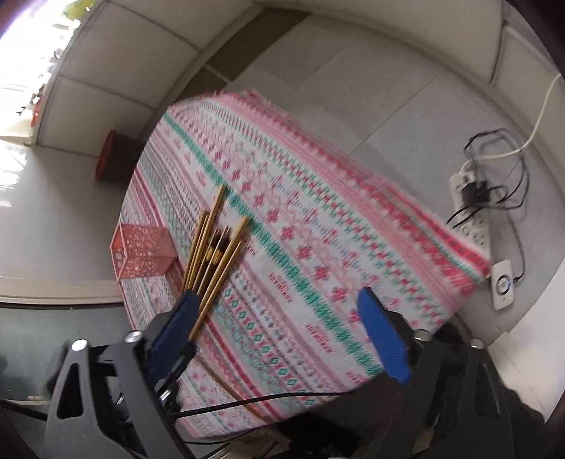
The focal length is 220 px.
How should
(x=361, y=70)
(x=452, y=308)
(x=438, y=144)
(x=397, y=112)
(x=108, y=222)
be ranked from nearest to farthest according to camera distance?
1. (x=452, y=308)
2. (x=438, y=144)
3. (x=397, y=112)
4. (x=361, y=70)
5. (x=108, y=222)

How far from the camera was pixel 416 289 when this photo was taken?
0.163m

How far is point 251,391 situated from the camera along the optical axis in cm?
24.8

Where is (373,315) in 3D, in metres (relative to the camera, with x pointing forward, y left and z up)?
(0.092, -0.045, -0.039)

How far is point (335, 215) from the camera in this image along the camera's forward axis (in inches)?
8.27

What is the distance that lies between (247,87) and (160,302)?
73.8cm

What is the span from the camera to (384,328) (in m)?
0.081

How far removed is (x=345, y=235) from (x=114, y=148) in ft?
3.363

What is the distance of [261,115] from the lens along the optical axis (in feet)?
0.920

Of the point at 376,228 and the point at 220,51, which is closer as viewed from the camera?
the point at 376,228

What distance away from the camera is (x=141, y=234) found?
12.15 inches

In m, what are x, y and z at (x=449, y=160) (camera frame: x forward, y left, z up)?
(0.339, -0.363, 0.156)

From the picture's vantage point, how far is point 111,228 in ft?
2.431

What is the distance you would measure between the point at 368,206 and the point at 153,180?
0.440 metres

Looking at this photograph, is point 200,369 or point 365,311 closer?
point 365,311

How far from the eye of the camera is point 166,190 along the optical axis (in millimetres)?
385

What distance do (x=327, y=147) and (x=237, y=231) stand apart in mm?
151

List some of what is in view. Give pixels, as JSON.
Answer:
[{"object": "white power strip", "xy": [473, 211]}]
